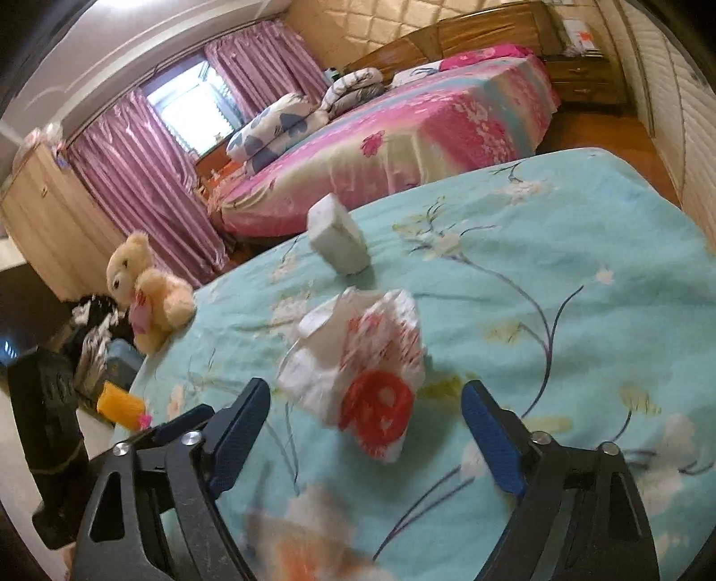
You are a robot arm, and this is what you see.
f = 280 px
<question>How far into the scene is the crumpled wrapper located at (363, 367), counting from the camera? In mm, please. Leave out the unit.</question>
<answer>95</answer>
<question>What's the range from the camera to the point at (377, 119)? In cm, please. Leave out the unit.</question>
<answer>55.5</answer>
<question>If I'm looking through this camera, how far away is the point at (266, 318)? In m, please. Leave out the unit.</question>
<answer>0.235</answer>
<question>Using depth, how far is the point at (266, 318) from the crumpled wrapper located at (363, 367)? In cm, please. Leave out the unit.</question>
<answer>16.4</answer>
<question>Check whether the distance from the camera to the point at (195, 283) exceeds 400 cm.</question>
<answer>No.</answer>
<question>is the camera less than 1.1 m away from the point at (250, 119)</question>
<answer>No.</answer>
